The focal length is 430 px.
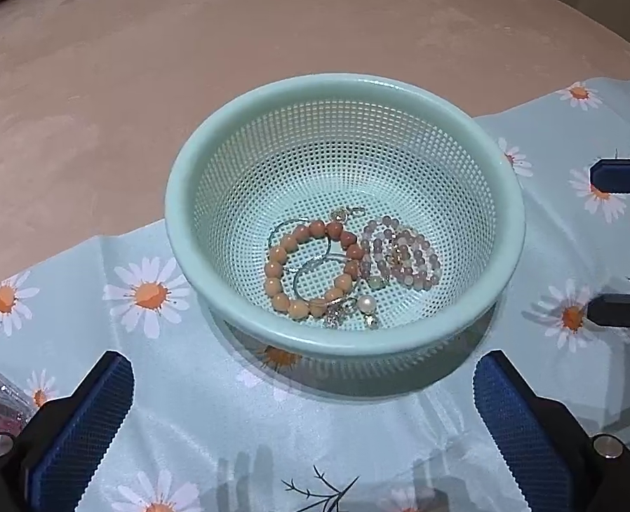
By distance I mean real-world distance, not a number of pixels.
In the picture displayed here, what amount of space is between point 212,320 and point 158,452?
91 mm

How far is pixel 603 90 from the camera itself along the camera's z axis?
0.40m

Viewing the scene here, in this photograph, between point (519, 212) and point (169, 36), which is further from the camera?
point (169, 36)

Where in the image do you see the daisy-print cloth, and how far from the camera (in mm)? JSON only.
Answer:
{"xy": [191, 480], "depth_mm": 215}

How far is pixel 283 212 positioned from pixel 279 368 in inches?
4.70

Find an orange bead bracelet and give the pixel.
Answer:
(282,263)

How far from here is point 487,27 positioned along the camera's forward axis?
0.50 meters

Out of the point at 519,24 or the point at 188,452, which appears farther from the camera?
the point at 519,24

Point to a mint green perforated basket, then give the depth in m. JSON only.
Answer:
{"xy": [233, 172], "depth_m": 0.292}

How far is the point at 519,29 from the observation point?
0.50m

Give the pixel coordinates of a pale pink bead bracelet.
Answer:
(415, 252)

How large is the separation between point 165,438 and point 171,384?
34 millimetres

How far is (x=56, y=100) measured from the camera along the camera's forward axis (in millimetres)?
426

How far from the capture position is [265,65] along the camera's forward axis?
43.9 centimetres

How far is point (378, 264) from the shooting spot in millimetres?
296

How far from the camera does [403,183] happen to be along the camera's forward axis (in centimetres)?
33.2

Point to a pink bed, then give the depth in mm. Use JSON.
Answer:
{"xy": [92, 73], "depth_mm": 454}

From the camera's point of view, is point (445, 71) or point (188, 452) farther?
point (445, 71)

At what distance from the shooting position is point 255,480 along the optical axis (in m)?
0.22

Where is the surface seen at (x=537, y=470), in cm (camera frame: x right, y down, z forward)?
(4.9, 4.8, 7.8)

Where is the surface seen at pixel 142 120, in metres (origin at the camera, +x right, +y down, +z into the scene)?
(-0.171, -0.133, 0.389)

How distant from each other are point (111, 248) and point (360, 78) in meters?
0.22
